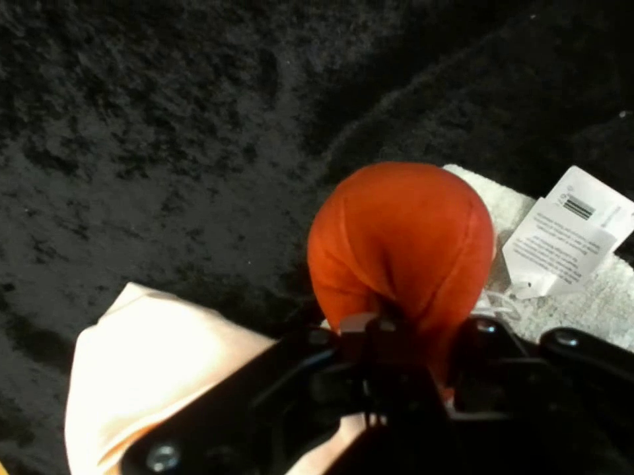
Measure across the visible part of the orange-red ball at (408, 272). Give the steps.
Actual span ≈ 5.6 cm
Edges: (308, 240), (479, 295)
Apparent span = sqrt((479 - 308)^2 + (295 - 240)^2) = 180 px
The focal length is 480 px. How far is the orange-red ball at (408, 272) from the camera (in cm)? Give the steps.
Distance from the camera = focal length * actual span / apparent span = 480 * 5.6 / 180 = 14.9 cm
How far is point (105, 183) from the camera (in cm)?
23.2
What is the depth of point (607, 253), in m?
0.193
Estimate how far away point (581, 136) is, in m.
0.187
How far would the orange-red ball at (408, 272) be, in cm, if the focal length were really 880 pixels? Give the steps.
Distance from the camera = focal length * actual span / apparent span = 880 * 5.6 / 180 = 27.4 cm
